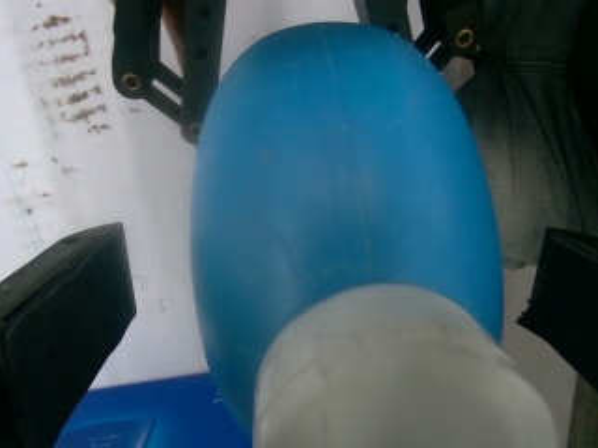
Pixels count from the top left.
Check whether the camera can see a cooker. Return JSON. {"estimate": false}
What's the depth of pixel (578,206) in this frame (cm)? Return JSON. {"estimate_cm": 41.4}
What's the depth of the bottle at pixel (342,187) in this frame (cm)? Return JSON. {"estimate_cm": 7.5}
